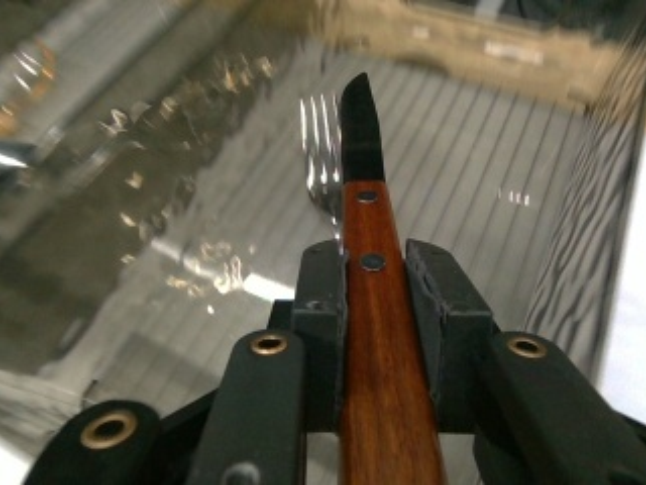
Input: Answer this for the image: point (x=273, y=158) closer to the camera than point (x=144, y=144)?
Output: No.
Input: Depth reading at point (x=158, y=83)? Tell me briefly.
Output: About 16.7 centimetres from the camera.
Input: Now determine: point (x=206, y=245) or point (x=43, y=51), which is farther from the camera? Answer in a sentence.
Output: Point (x=43, y=51) lies farther out.
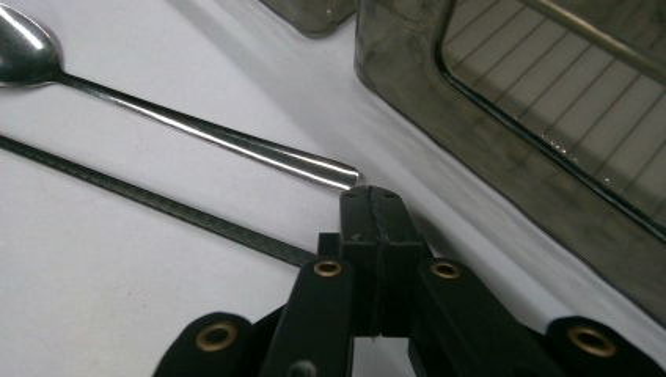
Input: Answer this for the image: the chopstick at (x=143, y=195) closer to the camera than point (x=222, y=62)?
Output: Yes.
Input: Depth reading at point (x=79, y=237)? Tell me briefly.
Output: About 11.4 centimetres from the camera.
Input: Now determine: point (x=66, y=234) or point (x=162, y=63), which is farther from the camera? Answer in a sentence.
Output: Point (x=162, y=63) lies farther out.
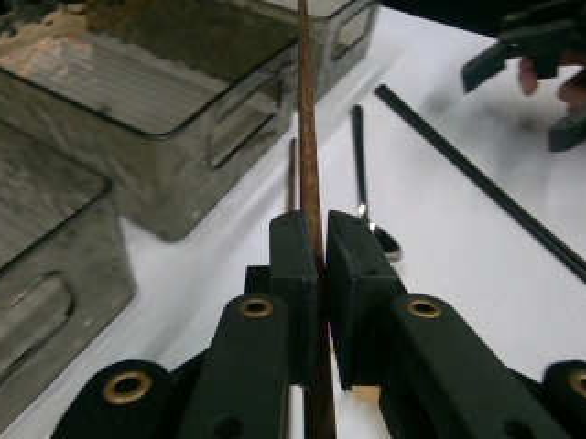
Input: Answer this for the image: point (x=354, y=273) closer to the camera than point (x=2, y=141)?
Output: Yes.
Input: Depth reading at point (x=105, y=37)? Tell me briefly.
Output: About 36.7 centimetres from the camera.
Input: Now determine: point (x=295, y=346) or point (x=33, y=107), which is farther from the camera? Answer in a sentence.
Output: Point (x=33, y=107) lies farther out.
